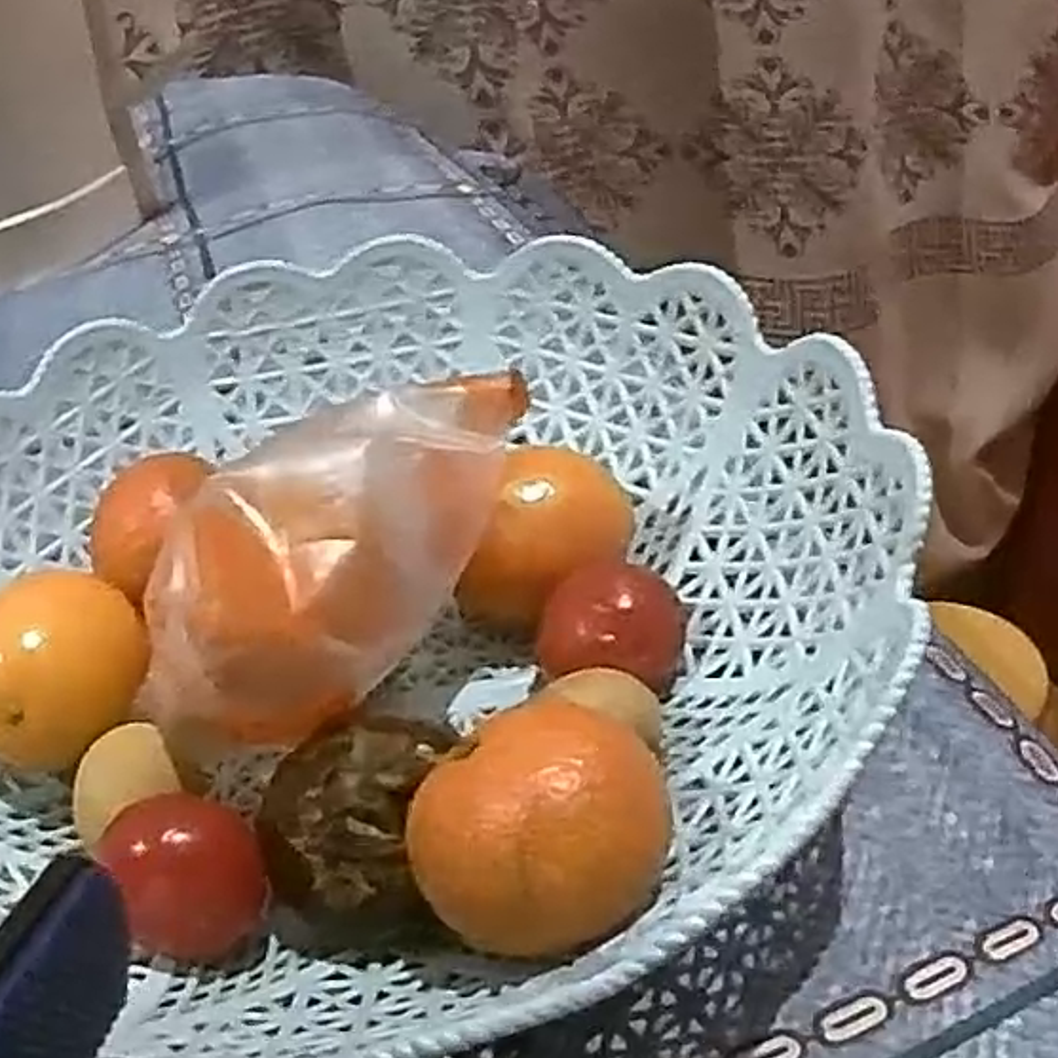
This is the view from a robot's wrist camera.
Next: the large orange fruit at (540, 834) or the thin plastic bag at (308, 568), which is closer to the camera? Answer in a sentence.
In this photo, of the large orange fruit at (540, 834) and the thin plastic bag at (308, 568), the one closer to the camera is the large orange fruit.

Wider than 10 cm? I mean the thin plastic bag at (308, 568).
no

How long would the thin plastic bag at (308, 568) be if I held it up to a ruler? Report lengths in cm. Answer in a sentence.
The true length of the thin plastic bag at (308, 568), not its pixel size, is 8.7 cm.

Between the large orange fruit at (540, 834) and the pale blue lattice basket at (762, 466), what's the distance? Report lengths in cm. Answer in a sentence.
The pale blue lattice basket at (762, 466) lies at a distance from the large orange fruit at (540, 834) of about 10.7 cm.

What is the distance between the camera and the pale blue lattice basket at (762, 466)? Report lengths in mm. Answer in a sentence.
The estimated depth of the pale blue lattice basket at (762, 466) from the camera is 238 mm.

